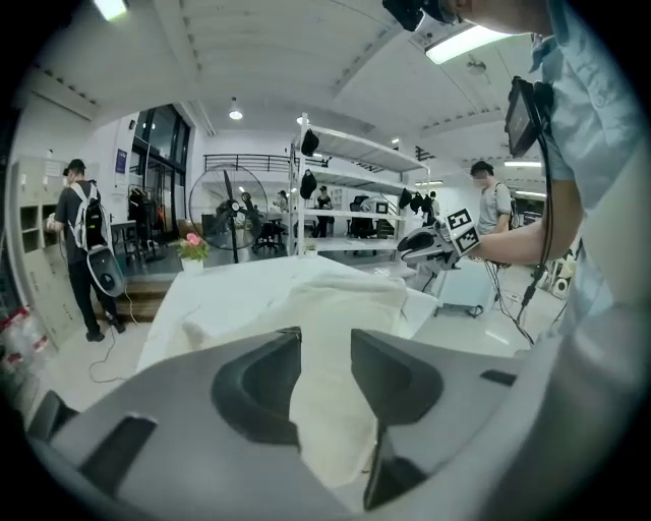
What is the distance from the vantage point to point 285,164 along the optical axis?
6357 mm

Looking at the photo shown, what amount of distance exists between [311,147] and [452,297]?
2.078 m

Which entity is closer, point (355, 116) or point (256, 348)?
point (256, 348)

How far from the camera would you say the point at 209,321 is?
28.0 centimetres

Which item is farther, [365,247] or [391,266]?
[391,266]

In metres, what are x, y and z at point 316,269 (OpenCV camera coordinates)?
(-0.036, 0.051, 0.658)

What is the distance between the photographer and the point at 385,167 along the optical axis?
231.1 centimetres

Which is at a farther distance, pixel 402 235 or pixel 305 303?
pixel 402 235

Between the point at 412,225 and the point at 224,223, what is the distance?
2949 millimetres

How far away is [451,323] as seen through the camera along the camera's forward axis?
4.453 feet

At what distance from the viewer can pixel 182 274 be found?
493mm

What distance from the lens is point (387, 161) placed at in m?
1.979

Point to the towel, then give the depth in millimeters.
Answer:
[336, 306], 372 millimeters

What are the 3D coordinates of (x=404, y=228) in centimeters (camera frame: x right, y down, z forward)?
(144.5, -52.7, 261.0)

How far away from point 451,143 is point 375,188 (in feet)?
7.893

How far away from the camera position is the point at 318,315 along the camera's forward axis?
0.334m

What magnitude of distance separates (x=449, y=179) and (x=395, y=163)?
438.8 cm

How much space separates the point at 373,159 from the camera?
1988 millimetres
